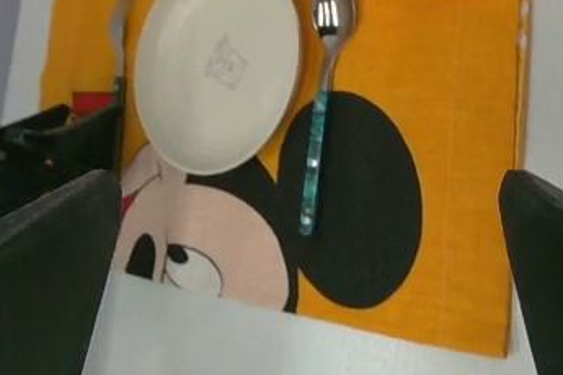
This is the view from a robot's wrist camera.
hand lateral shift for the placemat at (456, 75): Right: 9.8 centimeters.
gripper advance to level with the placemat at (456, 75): 22.4 centimeters.
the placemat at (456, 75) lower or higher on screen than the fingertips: Higher.
